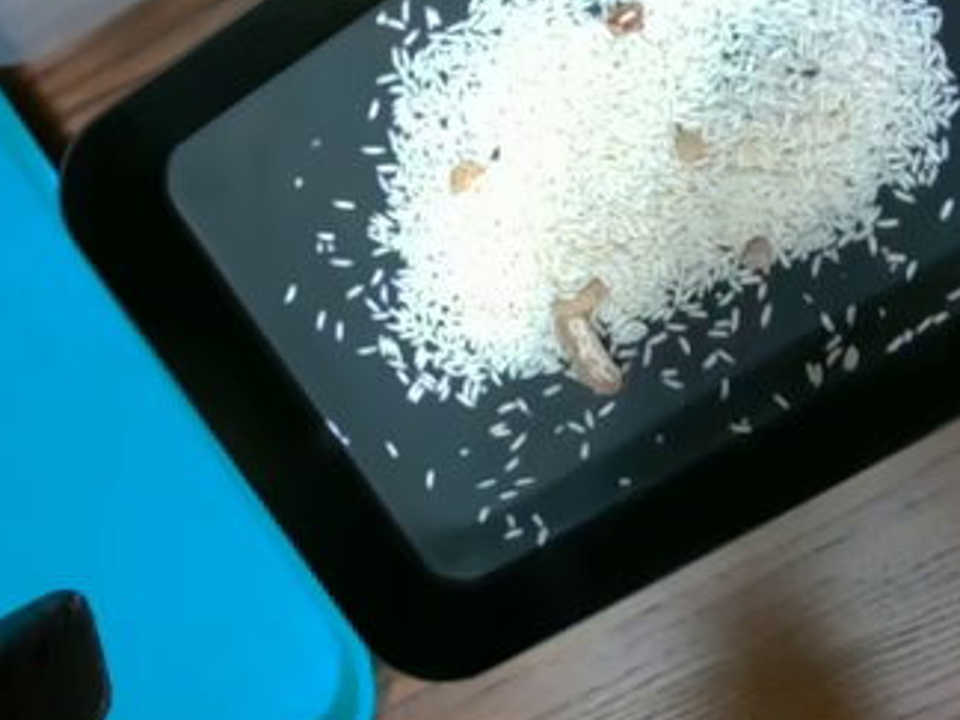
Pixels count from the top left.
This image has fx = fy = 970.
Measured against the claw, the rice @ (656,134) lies right.
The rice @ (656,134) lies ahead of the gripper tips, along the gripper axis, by 8.0 in.
